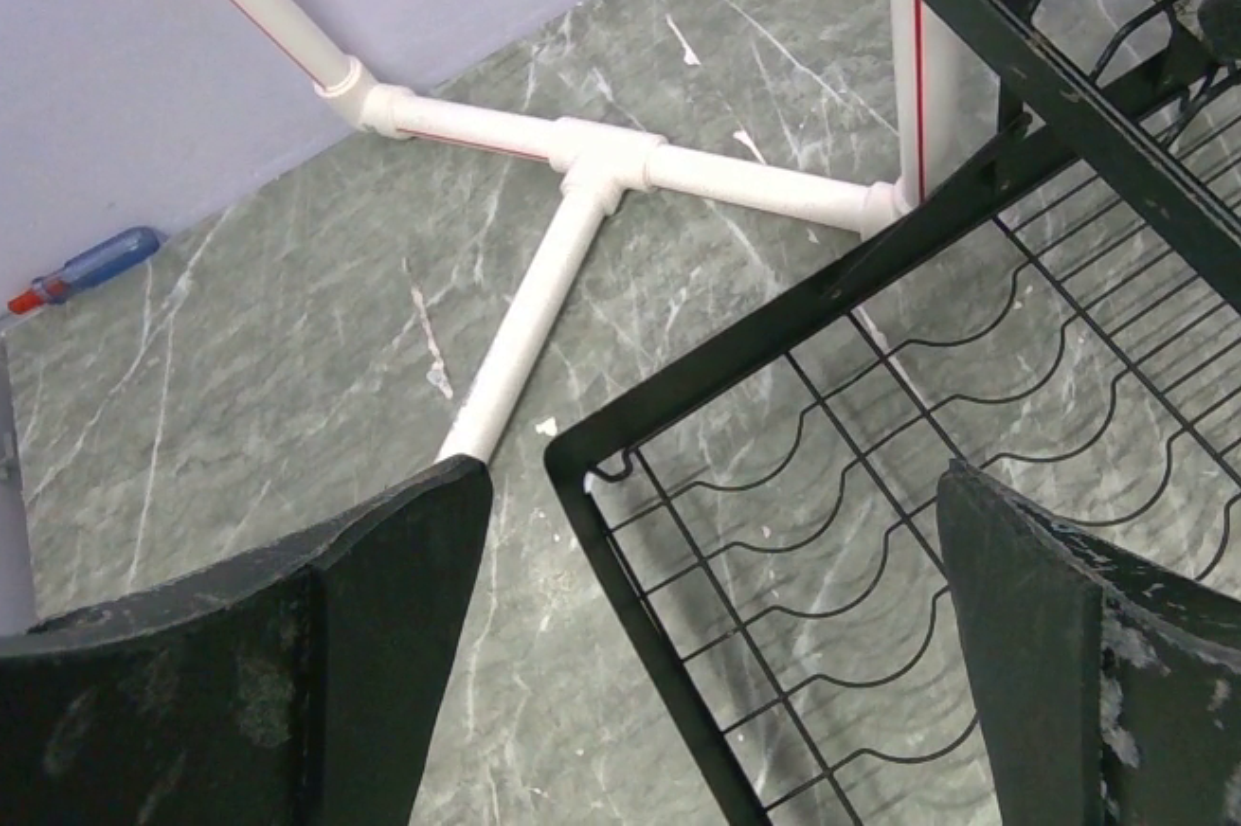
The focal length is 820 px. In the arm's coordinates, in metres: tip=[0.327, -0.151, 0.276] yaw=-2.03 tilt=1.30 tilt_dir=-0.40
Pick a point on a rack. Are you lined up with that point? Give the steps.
Rack: pixel (1194, 315)
Spot straight below the gripper: (833, 628)
Error right in the image ~ 0.183 m
Error up in the image ~ 0.145 m
Image right, in the arm's axes = (cos(yaw), sin(yaw)) = (cos(-2.03), sin(-2.03)) = (-0.443, -0.896)
Image up, in the arm's axes = (-sin(yaw), cos(yaw)) = (0.896, -0.443)
Move = error right * image right + error up * image up = 0.183 * (-0.443, -0.896) + 0.145 * (0.896, -0.443) = (0.049, -0.228) m
Goal = tip + move = (0.327, -0.151) + (0.049, -0.228) = (0.376, -0.379) m
Distance to move = sqrt(0.049**2 + (-0.228)**2) = 0.233 m
Lined up (within 0.02 m)? 0.233 >= 0.02, so no
